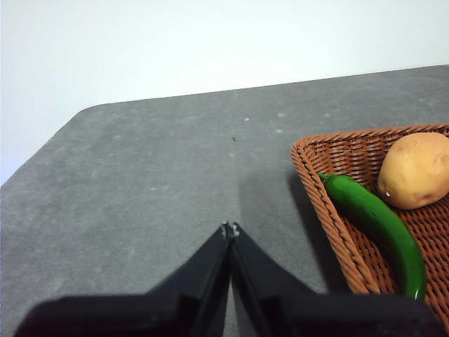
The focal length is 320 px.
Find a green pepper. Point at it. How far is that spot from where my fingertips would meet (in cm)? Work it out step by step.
Where the fingertips would meet: at (229, 233), depth ≈ 13.3 cm
Green pepper: at (375, 227), depth ≈ 26.6 cm
Forward = object depth - fingertip depth = 26.6 - 13.3 = 13.3 cm
Right of the fingertips ≈ 12.1 cm
Down from the fingertips ≈ 2.2 cm
Total distance = √(forward² + right² + down²) = √(13.3² + 12.1² + 2.2²) = 18.1 cm
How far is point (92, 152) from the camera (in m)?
0.530
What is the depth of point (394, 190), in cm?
29.0
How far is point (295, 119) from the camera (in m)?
0.565
